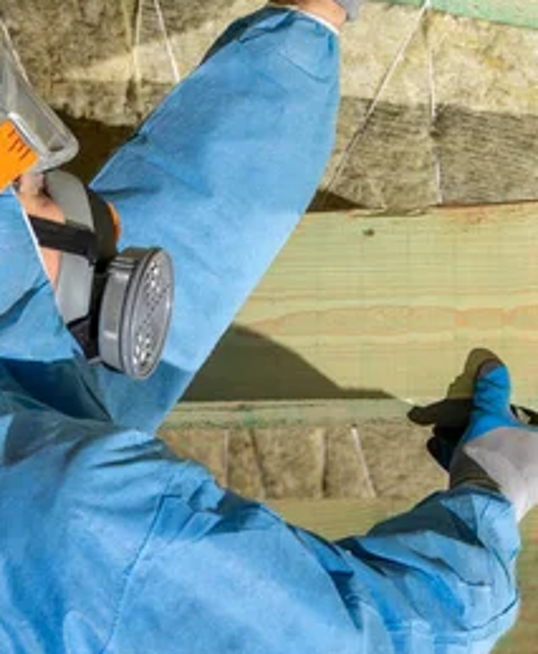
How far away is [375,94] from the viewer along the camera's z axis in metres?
2.57

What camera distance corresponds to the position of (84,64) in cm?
265

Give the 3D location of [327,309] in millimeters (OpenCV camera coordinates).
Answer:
(72, -22, 2161)

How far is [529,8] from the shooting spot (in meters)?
2.33

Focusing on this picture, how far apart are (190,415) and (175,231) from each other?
1.12ft

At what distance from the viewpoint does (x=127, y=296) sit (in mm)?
1633

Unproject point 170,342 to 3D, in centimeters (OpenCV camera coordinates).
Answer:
(-11, 2, 193)

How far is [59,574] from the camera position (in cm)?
144

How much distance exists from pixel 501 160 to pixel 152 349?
1.10 m

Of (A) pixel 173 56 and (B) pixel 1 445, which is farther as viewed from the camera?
(A) pixel 173 56

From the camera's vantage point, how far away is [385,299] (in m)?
2.15

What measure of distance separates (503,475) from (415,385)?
0.26 m

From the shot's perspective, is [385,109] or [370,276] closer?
[370,276]

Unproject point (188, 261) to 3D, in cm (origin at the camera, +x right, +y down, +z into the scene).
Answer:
(-9, -7, 192)

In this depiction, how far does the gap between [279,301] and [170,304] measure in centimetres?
47

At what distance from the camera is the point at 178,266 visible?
191 centimetres

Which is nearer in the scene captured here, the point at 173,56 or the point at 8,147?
the point at 8,147

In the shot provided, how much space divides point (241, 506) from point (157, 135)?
0.59 metres

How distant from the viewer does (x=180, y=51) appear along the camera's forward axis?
2.58 meters

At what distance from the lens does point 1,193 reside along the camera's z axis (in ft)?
5.08

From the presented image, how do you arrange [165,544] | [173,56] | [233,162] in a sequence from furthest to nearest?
1. [173,56]
2. [233,162]
3. [165,544]

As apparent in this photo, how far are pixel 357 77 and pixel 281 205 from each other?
2.03ft

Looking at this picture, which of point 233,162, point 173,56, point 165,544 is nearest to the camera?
point 165,544
